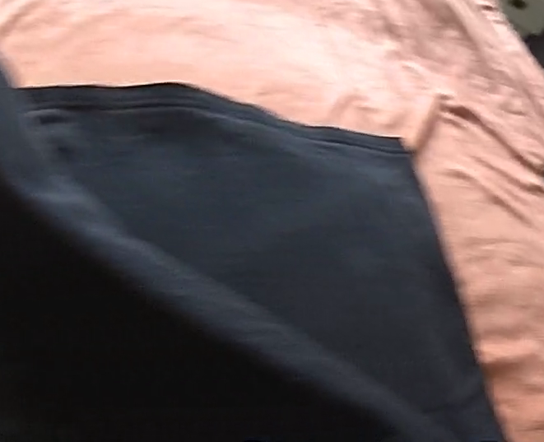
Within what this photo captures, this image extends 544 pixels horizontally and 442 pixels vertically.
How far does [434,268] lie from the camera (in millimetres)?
341

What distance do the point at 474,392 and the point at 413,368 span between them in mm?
53

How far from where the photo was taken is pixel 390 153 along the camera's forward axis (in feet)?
1.309

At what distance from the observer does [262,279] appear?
0.900 feet

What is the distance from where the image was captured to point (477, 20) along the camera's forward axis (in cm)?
62.7

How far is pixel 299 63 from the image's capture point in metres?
0.434

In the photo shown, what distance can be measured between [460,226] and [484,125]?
0.181m

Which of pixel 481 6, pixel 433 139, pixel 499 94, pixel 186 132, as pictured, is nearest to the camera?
pixel 186 132

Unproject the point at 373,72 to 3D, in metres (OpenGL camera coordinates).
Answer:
(0.093, 0.148, -0.478)

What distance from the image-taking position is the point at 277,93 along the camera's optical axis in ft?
1.305

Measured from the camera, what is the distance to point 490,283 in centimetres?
37.5

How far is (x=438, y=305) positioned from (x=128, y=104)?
0.237 meters

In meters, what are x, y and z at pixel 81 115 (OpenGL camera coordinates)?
(-0.111, 0.064, -0.277)

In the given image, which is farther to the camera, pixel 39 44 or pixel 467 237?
pixel 467 237

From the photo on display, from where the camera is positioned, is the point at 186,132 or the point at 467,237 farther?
the point at 467,237

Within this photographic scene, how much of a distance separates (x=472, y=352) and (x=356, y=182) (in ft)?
0.474

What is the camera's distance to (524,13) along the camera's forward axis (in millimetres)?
1418

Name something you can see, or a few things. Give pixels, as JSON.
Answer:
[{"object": "black garment", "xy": [165, 277]}]
